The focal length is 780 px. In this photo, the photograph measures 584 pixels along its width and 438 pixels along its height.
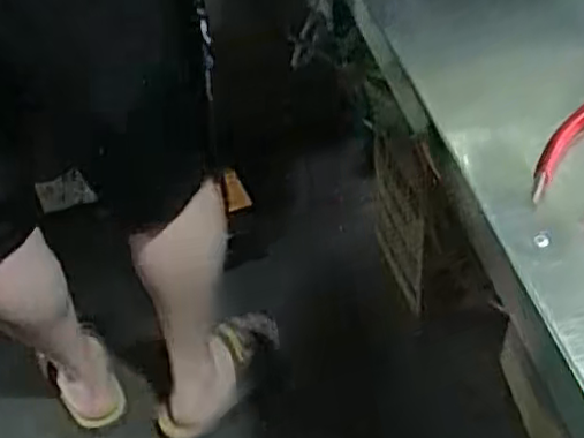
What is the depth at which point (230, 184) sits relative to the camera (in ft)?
4.645

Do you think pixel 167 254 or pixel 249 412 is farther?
pixel 249 412

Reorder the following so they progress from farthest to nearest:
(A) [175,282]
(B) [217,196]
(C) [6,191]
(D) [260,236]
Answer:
(D) [260,236], (A) [175,282], (B) [217,196], (C) [6,191]

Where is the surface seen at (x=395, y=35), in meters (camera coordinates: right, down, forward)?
(0.189, -0.335, 1.422)

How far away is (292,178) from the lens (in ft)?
5.066

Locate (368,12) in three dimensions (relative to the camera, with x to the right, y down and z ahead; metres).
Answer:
(0.134, -0.363, 1.369)

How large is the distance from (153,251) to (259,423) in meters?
0.344

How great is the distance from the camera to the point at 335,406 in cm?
121.4

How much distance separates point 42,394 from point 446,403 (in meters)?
0.622

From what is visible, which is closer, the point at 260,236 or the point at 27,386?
the point at 27,386

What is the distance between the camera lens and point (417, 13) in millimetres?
1356

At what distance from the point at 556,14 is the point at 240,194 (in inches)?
24.51

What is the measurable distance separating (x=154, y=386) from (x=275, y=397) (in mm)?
189

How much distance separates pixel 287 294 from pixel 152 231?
0.578 m

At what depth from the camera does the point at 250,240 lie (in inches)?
60.27

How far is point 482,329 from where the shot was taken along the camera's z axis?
3.878 ft

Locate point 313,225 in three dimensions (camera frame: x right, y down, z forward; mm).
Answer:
(44, 13, 1560)

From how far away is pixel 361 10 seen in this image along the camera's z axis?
1.370 m

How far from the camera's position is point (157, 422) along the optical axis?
1224 mm

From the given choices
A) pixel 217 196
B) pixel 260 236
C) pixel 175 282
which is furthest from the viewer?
pixel 260 236

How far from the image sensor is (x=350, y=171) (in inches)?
61.06

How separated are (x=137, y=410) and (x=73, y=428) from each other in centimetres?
10.1

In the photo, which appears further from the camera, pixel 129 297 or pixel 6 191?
pixel 129 297
